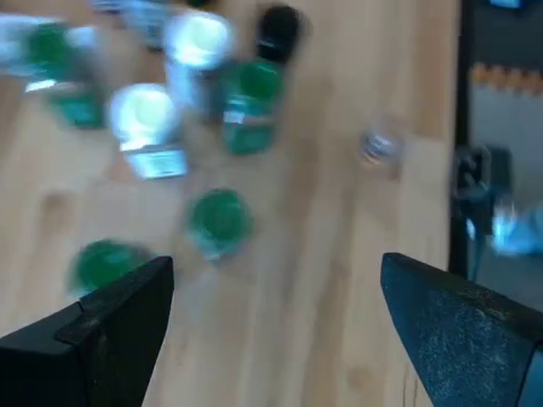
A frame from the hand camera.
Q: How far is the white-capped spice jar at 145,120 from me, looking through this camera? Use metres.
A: 0.268 metres
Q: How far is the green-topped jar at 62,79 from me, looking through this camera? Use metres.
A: 0.285 metres
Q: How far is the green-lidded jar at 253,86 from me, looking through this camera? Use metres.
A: 0.278 metres
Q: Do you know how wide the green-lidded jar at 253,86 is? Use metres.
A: 0.040 metres
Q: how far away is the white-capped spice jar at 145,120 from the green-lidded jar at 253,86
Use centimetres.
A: 8.5 centimetres
